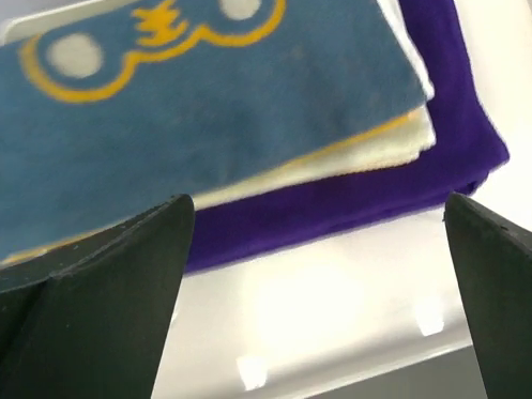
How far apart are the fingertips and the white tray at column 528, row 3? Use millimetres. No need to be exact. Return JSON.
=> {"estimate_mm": 250}
